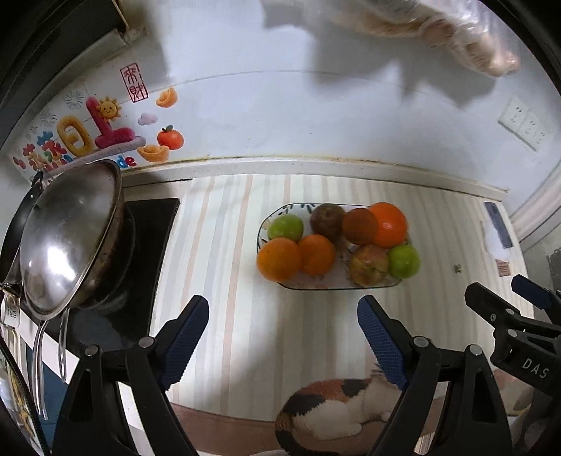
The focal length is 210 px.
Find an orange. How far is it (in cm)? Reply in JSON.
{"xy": [318, 252], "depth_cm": 31.1}
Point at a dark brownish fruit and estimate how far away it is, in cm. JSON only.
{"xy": [326, 220], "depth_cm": 33.0}
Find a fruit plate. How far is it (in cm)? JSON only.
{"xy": [337, 279], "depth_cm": 33.8}
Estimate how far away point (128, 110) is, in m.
0.284
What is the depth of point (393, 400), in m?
0.242
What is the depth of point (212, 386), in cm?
26.7
